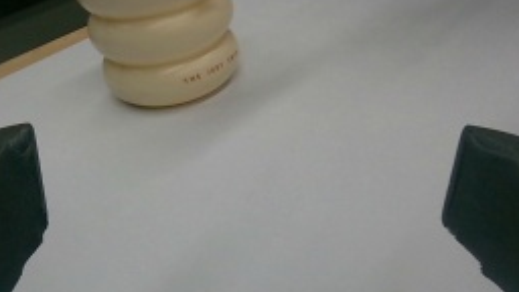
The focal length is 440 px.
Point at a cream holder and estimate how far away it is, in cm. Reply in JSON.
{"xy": [157, 15], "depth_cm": 26.8}
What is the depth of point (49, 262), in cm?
21.0
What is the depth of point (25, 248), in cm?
8.8
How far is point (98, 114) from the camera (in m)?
0.322
